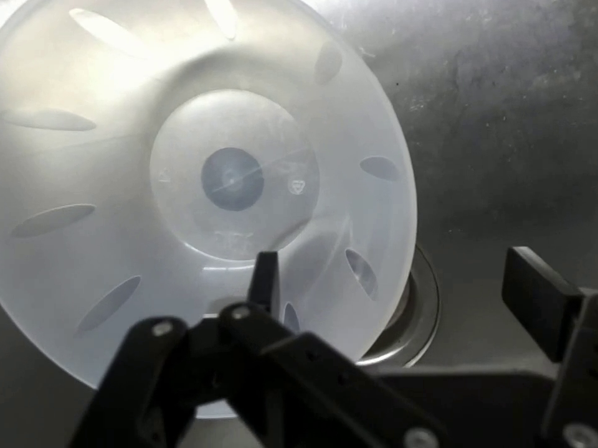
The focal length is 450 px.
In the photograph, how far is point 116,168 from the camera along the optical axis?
0.741 feet

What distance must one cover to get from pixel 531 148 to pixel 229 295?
179 millimetres

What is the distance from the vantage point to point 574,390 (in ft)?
0.259

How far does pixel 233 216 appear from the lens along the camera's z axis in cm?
23.8

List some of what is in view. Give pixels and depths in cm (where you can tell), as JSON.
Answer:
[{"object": "drain", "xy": [428, 311], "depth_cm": 26.9}, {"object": "plastic bowl", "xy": [86, 255]}]

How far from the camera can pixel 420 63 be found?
0.242 meters

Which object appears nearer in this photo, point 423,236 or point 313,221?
point 313,221

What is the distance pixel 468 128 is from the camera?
246 millimetres

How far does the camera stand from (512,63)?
0.767 feet

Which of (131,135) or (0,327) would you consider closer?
(131,135)

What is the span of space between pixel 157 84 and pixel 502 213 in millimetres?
193

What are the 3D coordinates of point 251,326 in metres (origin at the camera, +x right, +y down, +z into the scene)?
(-0.011, 0.024, 0.108)

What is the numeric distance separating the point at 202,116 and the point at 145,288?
91mm

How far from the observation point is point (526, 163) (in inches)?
9.64

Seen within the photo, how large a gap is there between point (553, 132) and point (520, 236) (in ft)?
0.192

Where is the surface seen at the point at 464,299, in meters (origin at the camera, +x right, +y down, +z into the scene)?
(0.097, 0.044, 0.265)

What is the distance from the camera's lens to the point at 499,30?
23.1cm

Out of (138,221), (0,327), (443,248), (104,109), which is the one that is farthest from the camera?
(0,327)
